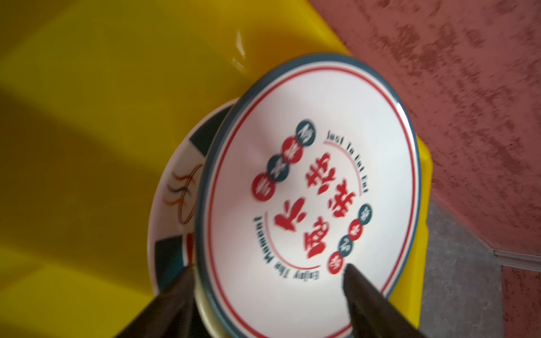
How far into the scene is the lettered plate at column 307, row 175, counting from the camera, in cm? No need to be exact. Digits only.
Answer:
15
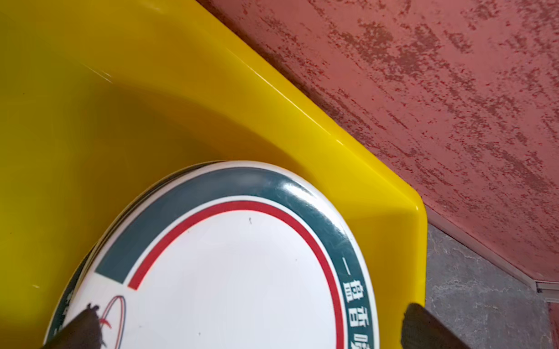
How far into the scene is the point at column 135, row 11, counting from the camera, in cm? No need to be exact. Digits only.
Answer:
14
